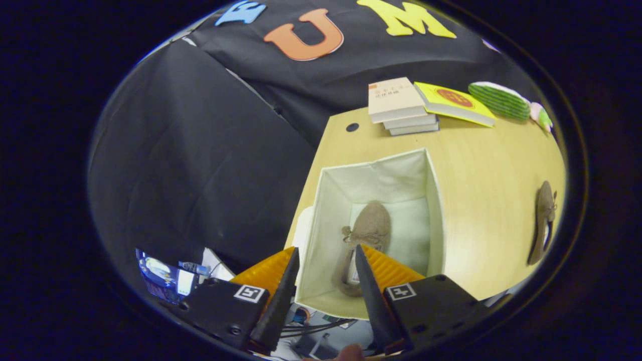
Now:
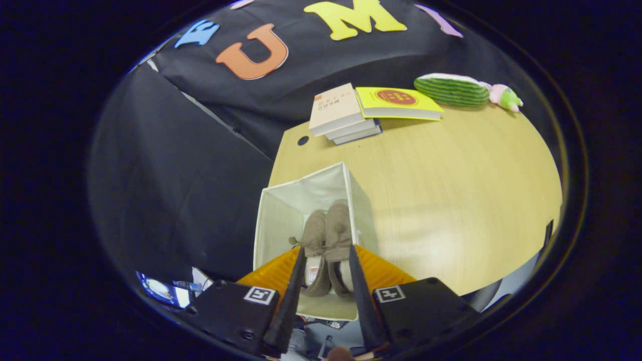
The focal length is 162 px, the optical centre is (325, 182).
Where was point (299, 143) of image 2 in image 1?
[347, 130]
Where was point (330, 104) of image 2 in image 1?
[388, 93]
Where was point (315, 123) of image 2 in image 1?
[374, 109]
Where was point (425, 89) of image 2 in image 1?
[479, 95]
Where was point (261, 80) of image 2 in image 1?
[312, 62]
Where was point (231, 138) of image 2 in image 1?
[271, 118]
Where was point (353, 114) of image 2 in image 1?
[415, 106]
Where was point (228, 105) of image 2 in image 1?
[273, 83]
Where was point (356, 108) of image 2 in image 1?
[418, 101]
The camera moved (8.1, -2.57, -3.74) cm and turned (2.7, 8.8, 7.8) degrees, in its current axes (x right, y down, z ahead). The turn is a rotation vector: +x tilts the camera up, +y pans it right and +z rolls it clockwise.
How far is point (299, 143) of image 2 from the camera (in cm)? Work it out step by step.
Same point in image 1: (347, 130)
Lens distortion: too large to triangulate
Depth by eye ≈ 69.4 cm
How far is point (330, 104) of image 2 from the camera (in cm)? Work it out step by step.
Same point in image 1: (388, 93)
Lens distortion: too large to triangulate
Depth by eye ≈ 48.8 cm
